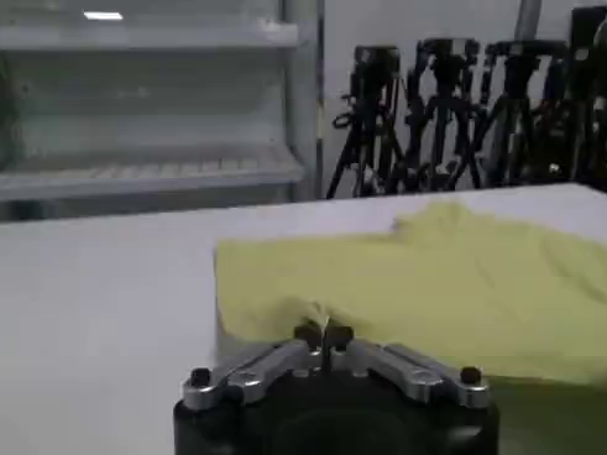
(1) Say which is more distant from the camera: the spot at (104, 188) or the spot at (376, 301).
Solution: The spot at (104, 188).
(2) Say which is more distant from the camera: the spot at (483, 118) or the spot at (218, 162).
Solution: The spot at (483, 118).
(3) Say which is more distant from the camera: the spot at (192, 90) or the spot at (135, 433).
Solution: The spot at (192, 90).
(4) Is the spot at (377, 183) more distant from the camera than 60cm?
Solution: Yes.
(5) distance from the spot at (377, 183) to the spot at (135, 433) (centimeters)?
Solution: 108cm.
